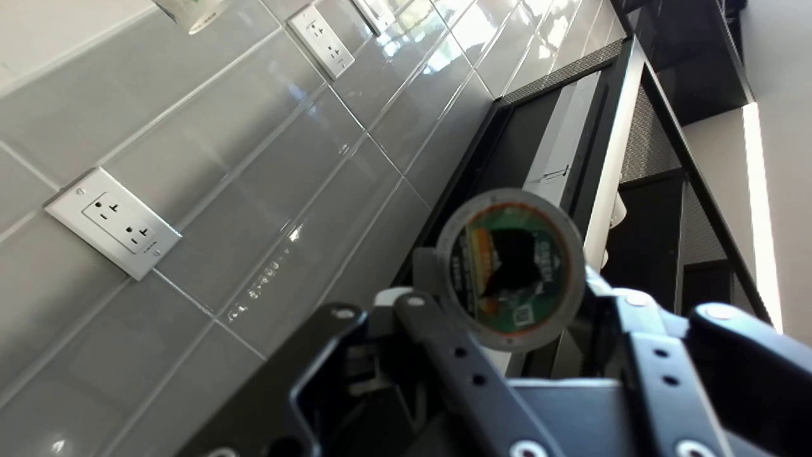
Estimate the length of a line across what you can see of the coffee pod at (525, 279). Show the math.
True size: about 4.8 cm
Edge pixels: (451, 216), (571, 319)
Size in pixels = sqrt((571 - 451)^2 + (319 - 216)^2) = 158 px
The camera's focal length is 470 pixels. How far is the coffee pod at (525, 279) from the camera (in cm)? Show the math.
Depth = focal length * true size / size in pixels = 470 * 4.8 / 158 = 14.3 cm
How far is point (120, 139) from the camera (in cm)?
48.8
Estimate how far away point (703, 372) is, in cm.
11.5
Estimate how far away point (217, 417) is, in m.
0.083
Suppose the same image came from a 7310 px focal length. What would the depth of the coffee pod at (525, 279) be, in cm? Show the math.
Depth = focal length * true size / size in pixels = 7310 * 4.8 / 158 = 222.1 cm
